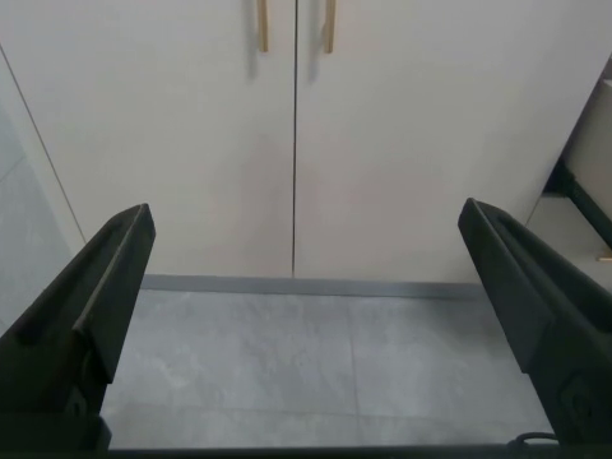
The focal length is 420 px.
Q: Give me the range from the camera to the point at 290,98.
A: 0.593 metres.
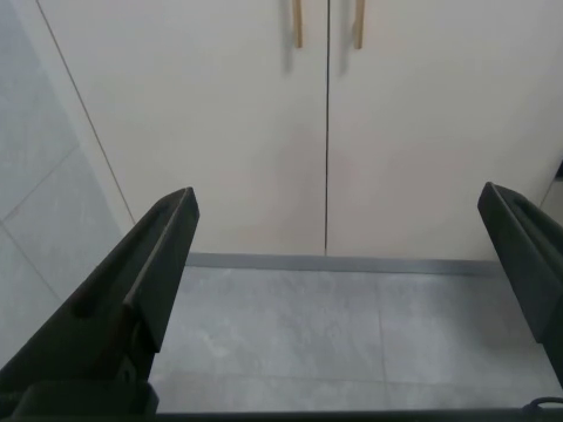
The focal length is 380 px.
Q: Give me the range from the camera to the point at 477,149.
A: 0.630 metres.
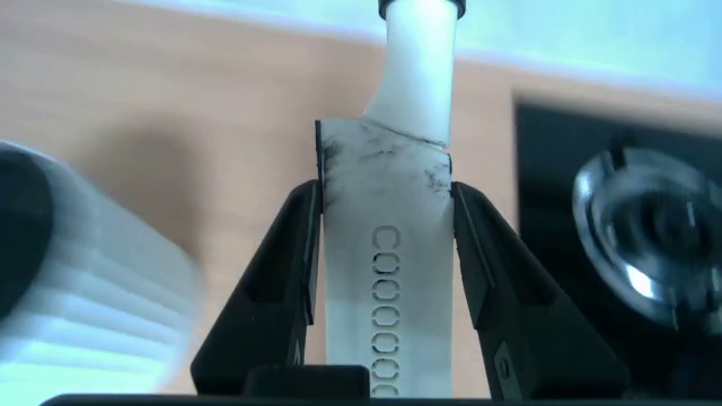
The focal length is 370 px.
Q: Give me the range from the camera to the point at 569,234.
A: 0.461 metres.
